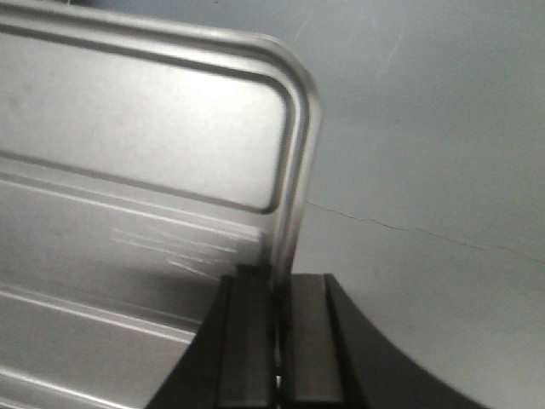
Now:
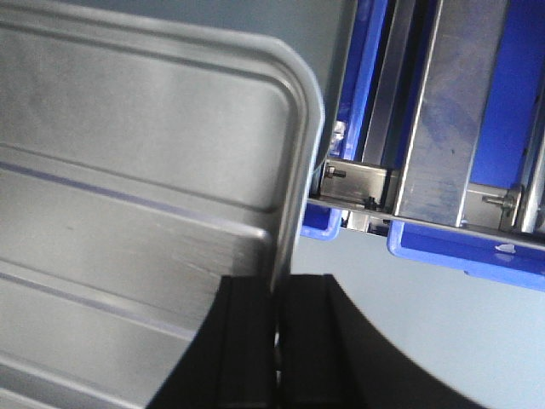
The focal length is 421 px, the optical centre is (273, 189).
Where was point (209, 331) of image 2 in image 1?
[206, 330]
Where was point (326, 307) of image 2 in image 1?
on the gripper
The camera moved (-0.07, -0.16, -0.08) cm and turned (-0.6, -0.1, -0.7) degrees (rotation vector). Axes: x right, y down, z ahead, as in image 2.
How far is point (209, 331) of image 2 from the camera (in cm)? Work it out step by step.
Match in image 1: (206, 330)
Lens distortion: small
With the camera's turn undone = (206, 330) rotated by (0.6, 0.1, 0.7) degrees = (205, 324)
Parallax in y = 324 − 331 = -7 px, too small to triangulate
Depth ≈ 8.9 cm
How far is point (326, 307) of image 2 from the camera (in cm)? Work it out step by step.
Match in image 1: it moves with the camera, so can't triangulate
Depth ≈ 9.8 cm
